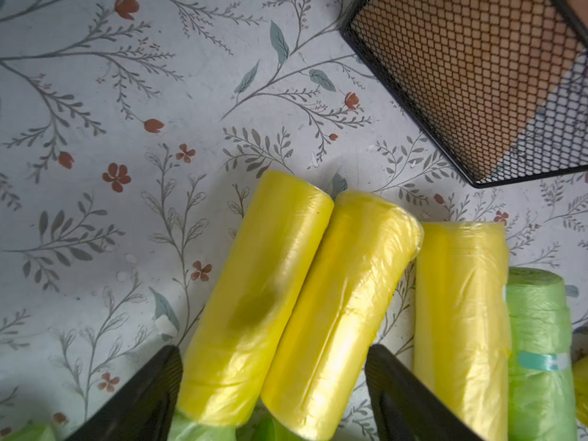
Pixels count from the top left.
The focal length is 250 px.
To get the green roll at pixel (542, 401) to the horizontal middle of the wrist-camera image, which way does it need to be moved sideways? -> left
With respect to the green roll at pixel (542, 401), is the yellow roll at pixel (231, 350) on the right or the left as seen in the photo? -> left
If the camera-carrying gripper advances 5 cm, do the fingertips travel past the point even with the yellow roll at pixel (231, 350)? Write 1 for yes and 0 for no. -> 1
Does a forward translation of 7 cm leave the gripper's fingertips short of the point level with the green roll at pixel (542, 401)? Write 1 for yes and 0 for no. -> 0
